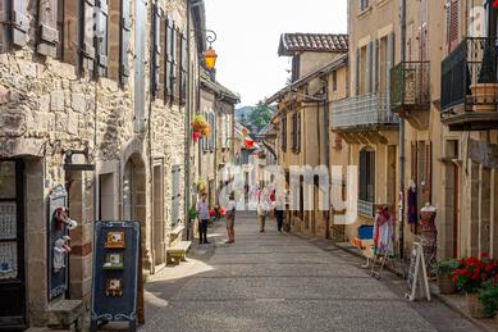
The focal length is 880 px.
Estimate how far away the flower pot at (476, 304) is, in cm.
1165.6
